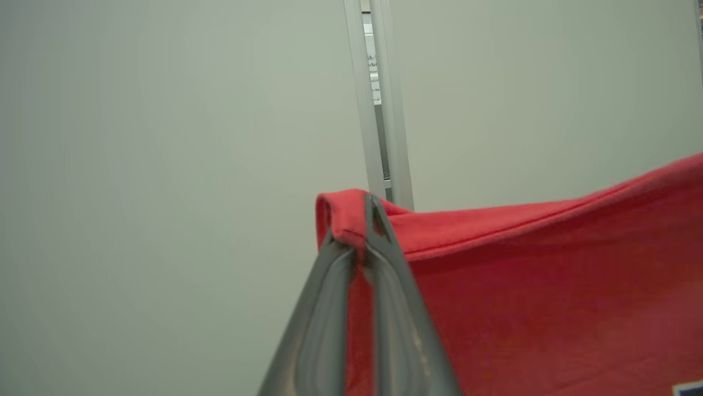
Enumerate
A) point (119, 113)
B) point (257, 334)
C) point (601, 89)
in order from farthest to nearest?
point (601, 89)
point (257, 334)
point (119, 113)

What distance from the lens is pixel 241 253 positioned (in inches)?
16.88

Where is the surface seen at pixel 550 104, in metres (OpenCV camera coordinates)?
(0.368, -0.156, 0.490)

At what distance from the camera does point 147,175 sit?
39.4 centimetres

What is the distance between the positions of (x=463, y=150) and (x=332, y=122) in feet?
0.782

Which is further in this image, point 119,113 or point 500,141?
point 500,141

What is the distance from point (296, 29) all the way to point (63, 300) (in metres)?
0.553

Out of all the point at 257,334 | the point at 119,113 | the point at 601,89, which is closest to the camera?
the point at 119,113

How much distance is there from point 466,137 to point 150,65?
513 mm

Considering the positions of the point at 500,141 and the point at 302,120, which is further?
the point at 500,141

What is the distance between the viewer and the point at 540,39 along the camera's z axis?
18.51 inches

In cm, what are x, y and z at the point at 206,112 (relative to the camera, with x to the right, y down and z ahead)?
(-22.0, -11.4, 40.0)

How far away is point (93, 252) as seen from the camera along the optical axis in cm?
38.8

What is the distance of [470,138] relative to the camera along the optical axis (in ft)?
1.563

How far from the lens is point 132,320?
40.9cm

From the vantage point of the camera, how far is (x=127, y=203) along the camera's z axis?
0.392m

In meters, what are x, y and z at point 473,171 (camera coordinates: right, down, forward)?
(0.218, -0.030, 0.483)

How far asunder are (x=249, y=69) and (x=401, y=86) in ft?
0.790

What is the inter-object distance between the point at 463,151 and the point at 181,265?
0.507 meters

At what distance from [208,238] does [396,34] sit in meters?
0.443

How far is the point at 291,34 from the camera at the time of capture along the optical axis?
407mm

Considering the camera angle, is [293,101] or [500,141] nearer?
[293,101]

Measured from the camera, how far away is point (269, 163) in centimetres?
42.3
